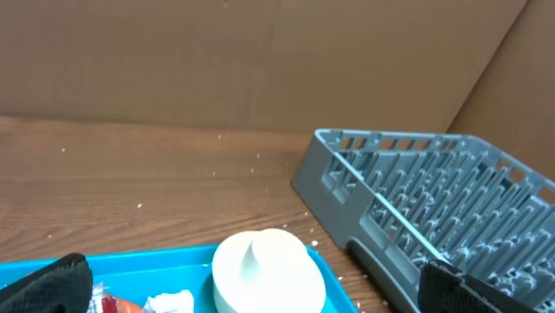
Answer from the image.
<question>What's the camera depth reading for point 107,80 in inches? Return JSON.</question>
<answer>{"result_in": 22}</answer>
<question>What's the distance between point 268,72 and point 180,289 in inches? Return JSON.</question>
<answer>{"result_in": 18}</answer>
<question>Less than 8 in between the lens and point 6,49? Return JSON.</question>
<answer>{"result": false}</answer>
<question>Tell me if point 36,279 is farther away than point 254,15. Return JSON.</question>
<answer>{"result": false}</answer>
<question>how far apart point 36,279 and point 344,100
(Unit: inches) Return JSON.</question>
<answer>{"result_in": 31}</answer>
